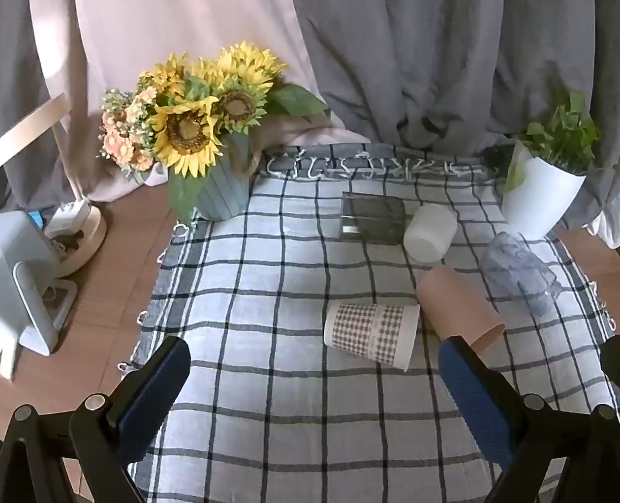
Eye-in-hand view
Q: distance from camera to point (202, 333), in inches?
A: Approx. 13.8 inches.
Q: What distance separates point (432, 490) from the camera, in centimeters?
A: Approx. 21.2 centimeters.
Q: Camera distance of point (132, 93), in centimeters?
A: Approx. 29.8 centimeters.
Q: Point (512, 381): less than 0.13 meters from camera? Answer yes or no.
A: No.
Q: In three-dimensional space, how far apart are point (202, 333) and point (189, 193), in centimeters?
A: Approx. 17.2 centimeters.
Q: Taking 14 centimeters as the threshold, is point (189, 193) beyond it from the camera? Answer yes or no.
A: Yes.
